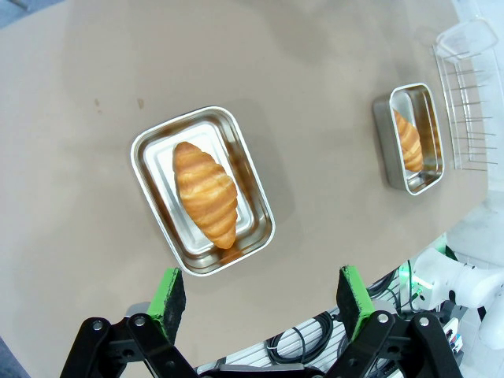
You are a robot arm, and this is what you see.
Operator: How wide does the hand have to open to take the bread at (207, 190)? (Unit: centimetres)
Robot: 6.5 centimetres
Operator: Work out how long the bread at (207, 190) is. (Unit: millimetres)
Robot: 127 millimetres
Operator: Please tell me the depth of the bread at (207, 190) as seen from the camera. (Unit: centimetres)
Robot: 32.8 centimetres
